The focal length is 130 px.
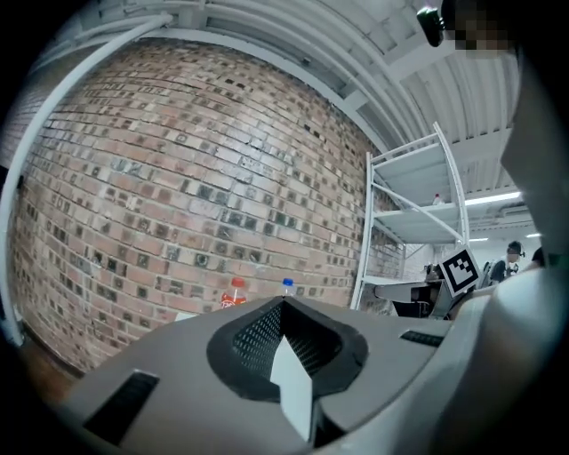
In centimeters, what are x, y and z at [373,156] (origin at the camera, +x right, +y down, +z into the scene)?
(90.6, -69.2, 111.4)

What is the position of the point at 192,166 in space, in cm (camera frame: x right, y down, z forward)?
(-35.3, -23.0, 44.0)

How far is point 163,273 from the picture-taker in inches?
14.48

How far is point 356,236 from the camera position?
84.3 cm

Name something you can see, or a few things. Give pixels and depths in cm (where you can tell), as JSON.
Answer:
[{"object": "blue-capped bottle", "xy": [287, 287]}, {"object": "red-capped bottle", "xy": [234, 292], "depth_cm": 31.7}]

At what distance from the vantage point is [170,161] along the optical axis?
0.399 m

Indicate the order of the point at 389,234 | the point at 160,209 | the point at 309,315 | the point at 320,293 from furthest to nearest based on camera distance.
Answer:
the point at 389,234 → the point at 320,293 → the point at 160,209 → the point at 309,315

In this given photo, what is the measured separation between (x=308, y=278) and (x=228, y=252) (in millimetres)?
401

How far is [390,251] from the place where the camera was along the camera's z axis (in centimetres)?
111.9

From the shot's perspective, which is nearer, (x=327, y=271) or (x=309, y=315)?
(x=309, y=315)

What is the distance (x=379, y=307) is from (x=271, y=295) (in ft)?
3.751

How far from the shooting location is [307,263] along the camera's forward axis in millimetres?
642

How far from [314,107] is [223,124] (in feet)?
2.296

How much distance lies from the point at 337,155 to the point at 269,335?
3.294ft

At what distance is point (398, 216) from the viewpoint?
71.7 cm

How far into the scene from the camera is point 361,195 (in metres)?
0.912

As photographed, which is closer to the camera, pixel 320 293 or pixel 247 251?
pixel 247 251

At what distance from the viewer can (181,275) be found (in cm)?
39.8
